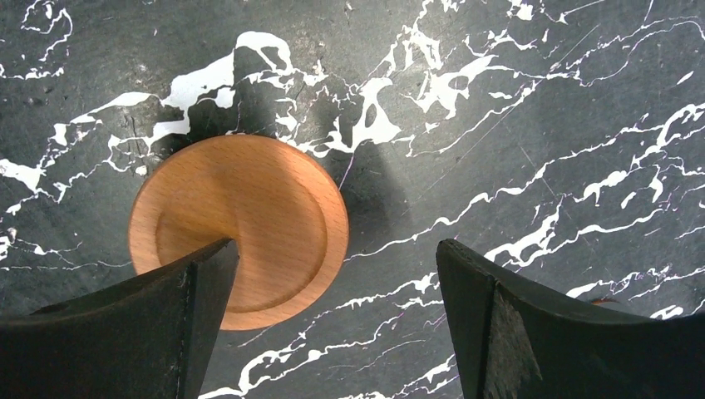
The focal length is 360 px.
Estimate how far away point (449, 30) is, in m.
0.151
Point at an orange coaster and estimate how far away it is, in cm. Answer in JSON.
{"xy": [241, 189], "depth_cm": 14.6}
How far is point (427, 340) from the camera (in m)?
0.207
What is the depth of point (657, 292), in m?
0.245
